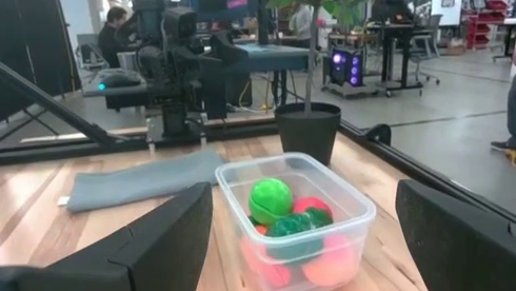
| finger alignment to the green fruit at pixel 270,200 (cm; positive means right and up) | -1.4, -13.7 |
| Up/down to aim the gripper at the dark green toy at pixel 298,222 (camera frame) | down |
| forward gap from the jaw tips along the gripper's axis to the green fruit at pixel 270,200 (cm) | 22.0 |
